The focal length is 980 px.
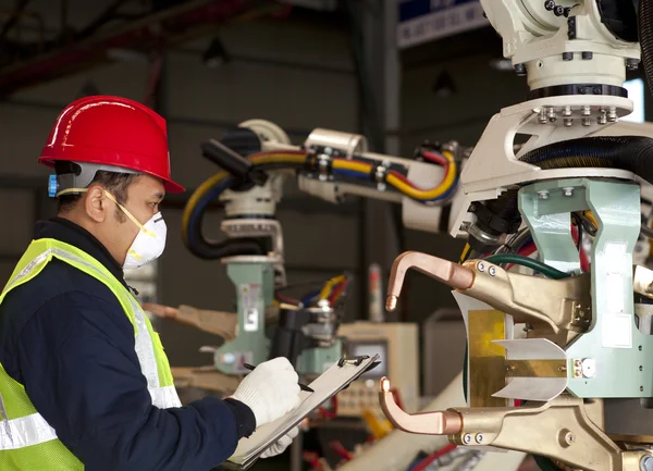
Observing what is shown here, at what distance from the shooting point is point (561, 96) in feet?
6.59

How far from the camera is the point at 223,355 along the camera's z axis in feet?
13.6

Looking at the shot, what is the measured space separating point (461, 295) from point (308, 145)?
6.40ft

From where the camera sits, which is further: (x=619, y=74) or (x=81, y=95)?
(x=81, y=95)

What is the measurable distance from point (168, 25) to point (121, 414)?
813 centimetres

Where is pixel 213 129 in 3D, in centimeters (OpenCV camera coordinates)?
(-140, -131, 1216)

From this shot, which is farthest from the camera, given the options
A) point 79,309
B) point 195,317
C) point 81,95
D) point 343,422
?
point 81,95

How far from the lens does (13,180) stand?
37.4 ft

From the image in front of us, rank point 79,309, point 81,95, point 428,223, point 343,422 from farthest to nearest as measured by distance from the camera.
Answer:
point 81,95, point 343,422, point 428,223, point 79,309

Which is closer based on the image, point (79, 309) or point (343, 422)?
point (79, 309)

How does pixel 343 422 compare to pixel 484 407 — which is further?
pixel 343 422

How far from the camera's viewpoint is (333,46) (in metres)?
13.2

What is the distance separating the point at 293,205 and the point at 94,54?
3.48 meters

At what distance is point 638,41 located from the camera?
6.76 ft

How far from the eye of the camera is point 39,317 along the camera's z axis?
5.94ft

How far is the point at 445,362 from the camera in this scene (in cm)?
813

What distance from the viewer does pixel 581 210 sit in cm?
204

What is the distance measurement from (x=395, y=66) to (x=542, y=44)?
8.95m

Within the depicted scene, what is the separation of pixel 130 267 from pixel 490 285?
0.81 metres

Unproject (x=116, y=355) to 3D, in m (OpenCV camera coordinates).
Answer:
(-0.38, 0.22, 1.79)

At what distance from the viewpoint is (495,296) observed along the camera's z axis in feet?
6.03

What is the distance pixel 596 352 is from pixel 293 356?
221 cm

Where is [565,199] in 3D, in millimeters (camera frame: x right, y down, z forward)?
(496, -75, 2037)
